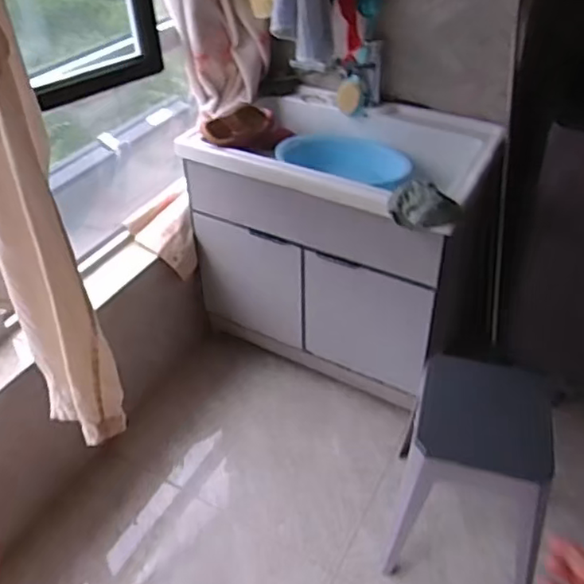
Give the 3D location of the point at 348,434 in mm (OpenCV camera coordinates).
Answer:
(170, 420, 1830)

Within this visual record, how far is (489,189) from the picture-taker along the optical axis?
65.99 inches

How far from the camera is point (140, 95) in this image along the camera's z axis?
197.6cm

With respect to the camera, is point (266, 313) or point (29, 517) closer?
point (29, 517)

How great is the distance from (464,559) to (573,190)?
103.0 cm

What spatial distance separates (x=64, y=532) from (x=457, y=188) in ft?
4.337

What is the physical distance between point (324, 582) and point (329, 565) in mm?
48

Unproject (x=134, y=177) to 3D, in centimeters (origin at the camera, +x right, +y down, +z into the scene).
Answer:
(-54.5, -39.8, 204.2)

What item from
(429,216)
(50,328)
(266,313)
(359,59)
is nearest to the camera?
(50,328)

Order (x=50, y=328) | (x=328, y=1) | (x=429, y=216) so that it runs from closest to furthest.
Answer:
1. (x=50, y=328)
2. (x=429, y=216)
3. (x=328, y=1)

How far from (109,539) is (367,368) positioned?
0.856m

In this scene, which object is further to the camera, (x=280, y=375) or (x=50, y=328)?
(x=280, y=375)

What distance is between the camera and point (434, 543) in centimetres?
156.6

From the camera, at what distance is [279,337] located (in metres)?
1.885

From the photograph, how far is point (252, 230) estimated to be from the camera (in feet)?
5.477

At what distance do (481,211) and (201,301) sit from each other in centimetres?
91.1

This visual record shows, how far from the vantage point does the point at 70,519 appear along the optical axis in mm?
1612

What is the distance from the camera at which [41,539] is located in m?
1.559

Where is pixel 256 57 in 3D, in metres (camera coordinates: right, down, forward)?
(-0.108, -0.716, 1.758)

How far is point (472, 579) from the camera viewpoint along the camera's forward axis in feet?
4.922

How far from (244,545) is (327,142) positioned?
1.127 metres

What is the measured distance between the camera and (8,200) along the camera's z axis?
1.958 feet

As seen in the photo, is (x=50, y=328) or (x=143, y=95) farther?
(x=143, y=95)
